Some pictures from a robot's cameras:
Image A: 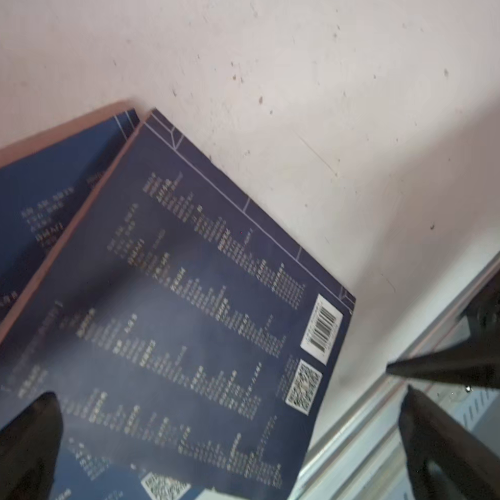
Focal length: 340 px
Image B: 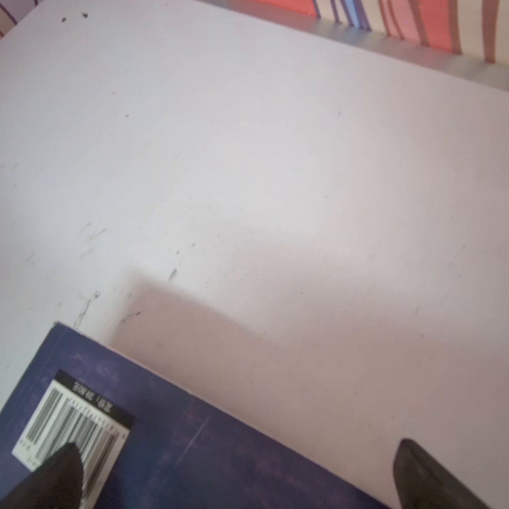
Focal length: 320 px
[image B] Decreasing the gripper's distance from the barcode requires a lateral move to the left.
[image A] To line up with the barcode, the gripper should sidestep right.
